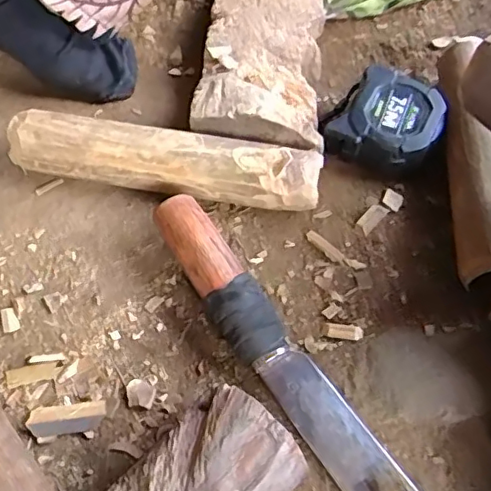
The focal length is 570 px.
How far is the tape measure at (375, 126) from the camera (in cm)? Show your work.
Opposite edges: (340, 101), (440, 141)
Actual size ~ 9.0 cm
Size in the image = sqrt((440 - 340)**2 + (141 - 101)**2) = 108 px
Depth = focal length * actual size / size in the image = 570 * 9.0 / 108 = 47.5 cm
